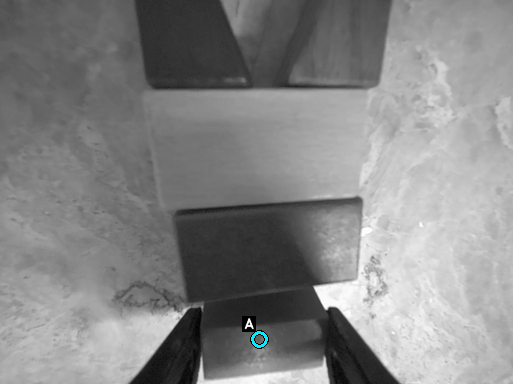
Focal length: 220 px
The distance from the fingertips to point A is 2 cm.
